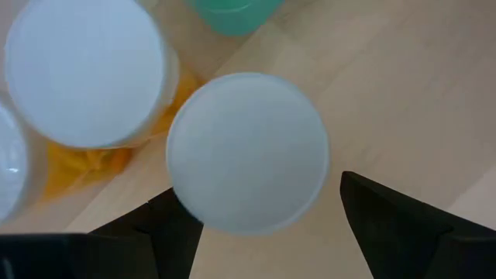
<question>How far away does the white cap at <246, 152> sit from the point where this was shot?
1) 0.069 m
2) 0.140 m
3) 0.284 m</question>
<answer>1</answer>
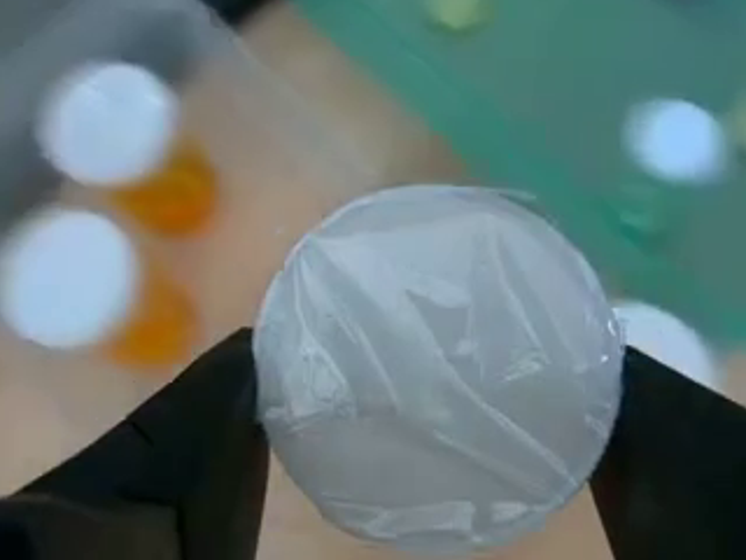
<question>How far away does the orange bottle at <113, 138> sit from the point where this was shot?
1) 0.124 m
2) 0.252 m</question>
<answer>2</answer>
